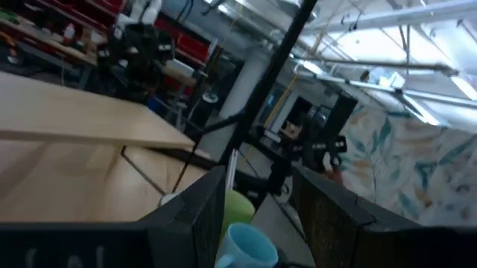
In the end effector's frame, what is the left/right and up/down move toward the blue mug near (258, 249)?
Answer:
2.1 centimeters to the right, then 26.8 centimeters down.
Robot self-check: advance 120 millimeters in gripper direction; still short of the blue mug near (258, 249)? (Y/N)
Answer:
Y.
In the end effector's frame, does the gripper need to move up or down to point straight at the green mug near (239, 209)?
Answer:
Down.
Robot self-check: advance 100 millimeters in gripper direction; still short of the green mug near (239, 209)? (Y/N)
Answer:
Y.
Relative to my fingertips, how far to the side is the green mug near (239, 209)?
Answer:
1.2 centimeters to the left.
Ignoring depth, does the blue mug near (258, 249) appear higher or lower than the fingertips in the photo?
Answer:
Lower.
